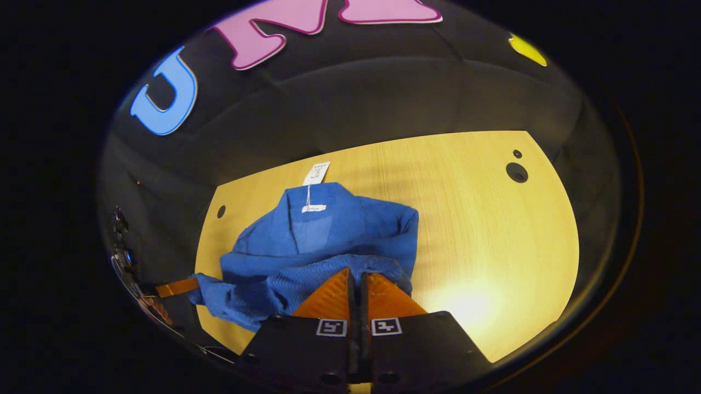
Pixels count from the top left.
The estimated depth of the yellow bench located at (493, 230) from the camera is 214 mm.
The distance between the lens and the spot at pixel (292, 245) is 303 mm.
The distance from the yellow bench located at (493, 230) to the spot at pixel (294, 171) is 465 mm.
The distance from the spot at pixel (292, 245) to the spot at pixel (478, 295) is 334 mm.
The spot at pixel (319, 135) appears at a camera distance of 364 mm.
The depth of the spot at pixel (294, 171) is 436 mm.
